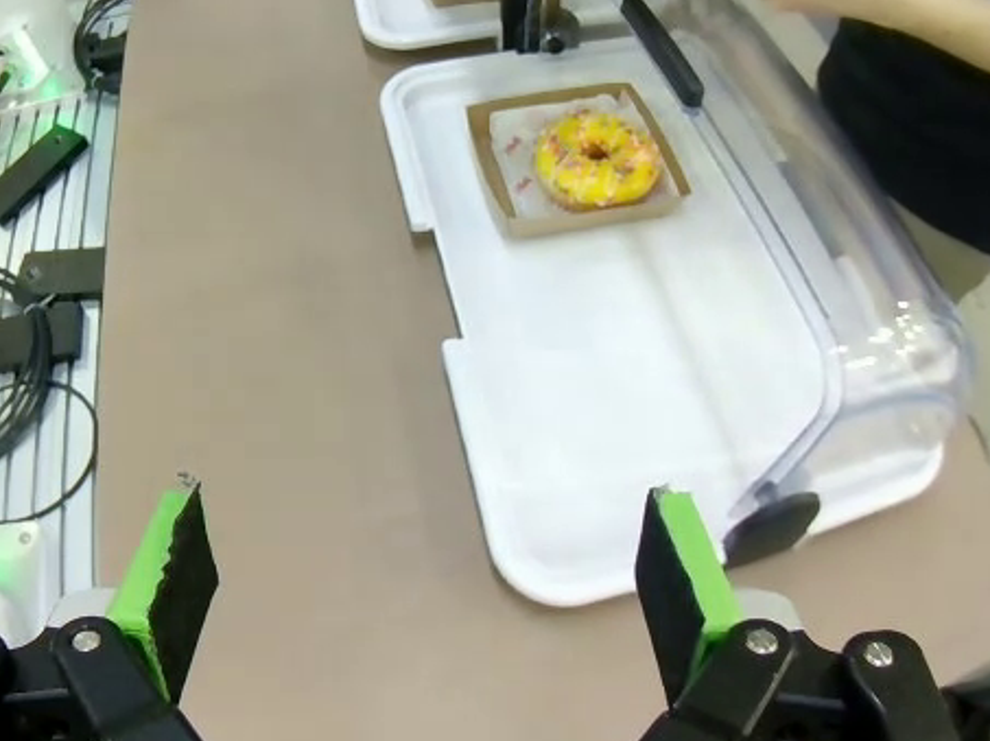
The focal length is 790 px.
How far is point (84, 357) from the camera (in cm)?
73.4
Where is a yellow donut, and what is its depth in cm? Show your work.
Position in the image: (595, 162)
Edges: (536, 160), (661, 160)
Apparent size = 661 - 536 = 125 px
Real size ~ 9.5 cm
Depth = focal length * real size / apparent size = 790 * 9.5 / 125 = 60.0 cm
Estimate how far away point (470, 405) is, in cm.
48.0
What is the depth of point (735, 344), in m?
0.502
